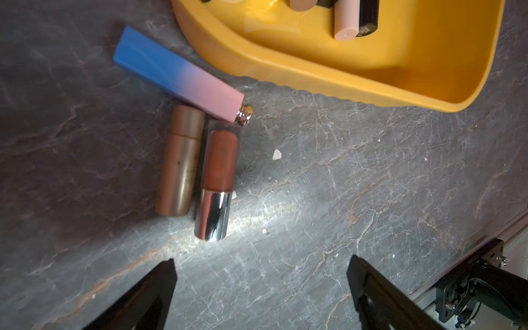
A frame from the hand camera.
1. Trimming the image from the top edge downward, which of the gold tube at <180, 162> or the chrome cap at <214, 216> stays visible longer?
the chrome cap
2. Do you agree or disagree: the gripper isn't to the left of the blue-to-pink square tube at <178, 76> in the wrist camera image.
agree
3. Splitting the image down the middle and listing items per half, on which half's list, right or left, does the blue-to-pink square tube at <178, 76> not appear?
right
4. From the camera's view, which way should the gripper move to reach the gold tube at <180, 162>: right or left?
left
